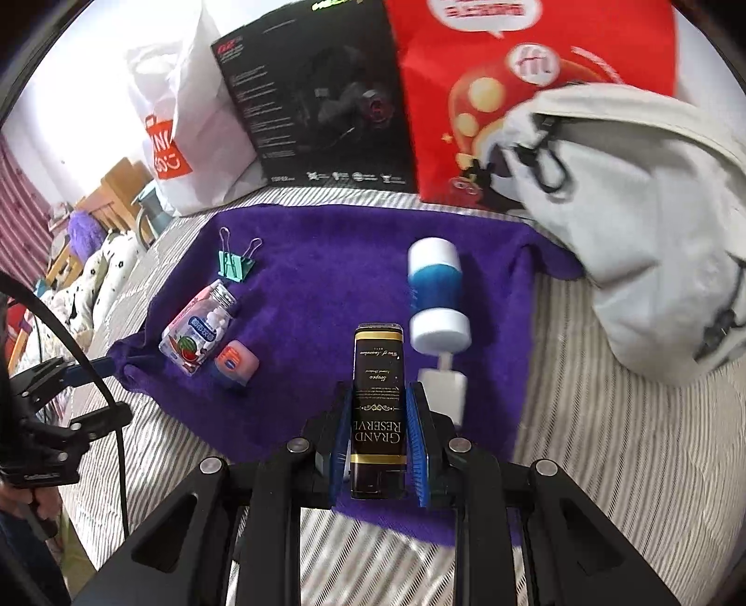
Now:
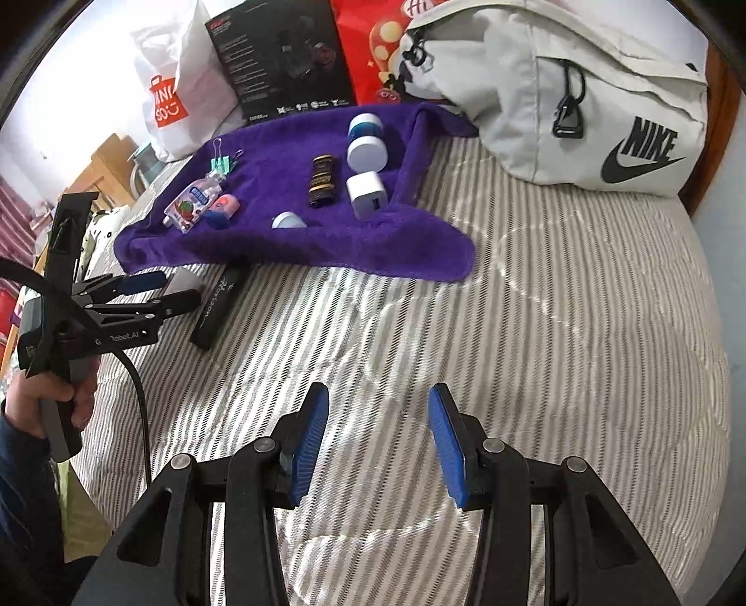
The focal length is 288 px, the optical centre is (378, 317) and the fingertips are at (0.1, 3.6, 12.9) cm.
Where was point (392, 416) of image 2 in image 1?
out of view
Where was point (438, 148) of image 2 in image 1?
[534, 298]
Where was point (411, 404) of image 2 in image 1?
out of view
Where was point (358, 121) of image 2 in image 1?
[427, 259]
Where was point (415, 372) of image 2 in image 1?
out of view
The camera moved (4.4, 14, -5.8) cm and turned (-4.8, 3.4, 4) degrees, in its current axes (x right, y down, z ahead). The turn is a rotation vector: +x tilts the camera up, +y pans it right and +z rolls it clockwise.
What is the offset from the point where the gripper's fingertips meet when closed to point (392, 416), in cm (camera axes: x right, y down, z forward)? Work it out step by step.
In image 1: out of view, so can't triangulate
Estimated depth ≈ 15.4 cm
Right of the camera ≈ 0.8 cm
Down from the camera ≈ 5.6 cm
From the fingertips = (right, down, depth) - fingertips = (0.8, 5.6, 15.4) - (0.1, 3.6, 12.9) = (0.7, 2.0, 2.5) cm
Between the fingers? no
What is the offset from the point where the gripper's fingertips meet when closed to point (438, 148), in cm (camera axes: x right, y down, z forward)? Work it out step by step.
In image 1: (534, 298)
Lens distortion: too large to triangulate
Estimated depth ≈ 26.2 cm
Right of the camera ≈ 6.3 cm
Down from the camera ≈ -17.9 cm
From the fingertips = (right, down, depth) - fingertips = (6.3, -17.9, 26.2) - (0.1, 3.6, 12.9) = (6.2, -21.5, 13.3) cm
Between the fingers? no
